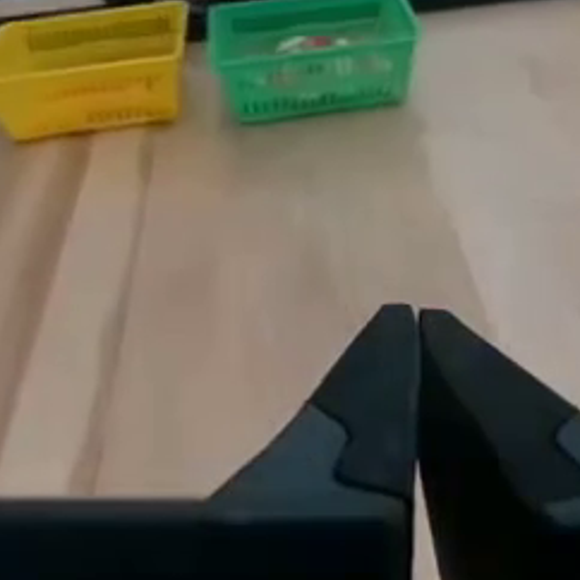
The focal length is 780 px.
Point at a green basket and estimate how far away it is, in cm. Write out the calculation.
Pixel: (310, 51)
Edge pixels: (216, 66), (416, 39)
Apparent size = √((416 − 216)² + (66 − 39)²) = 202 px
Actual size ≈ 13.9 cm
Depth = focal length × actual size ÷ apparent size = 780 × 13.9 ÷ 202 = 53.7 cm
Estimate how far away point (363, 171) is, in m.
0.512
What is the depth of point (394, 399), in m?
0.076
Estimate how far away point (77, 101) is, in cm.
55.7
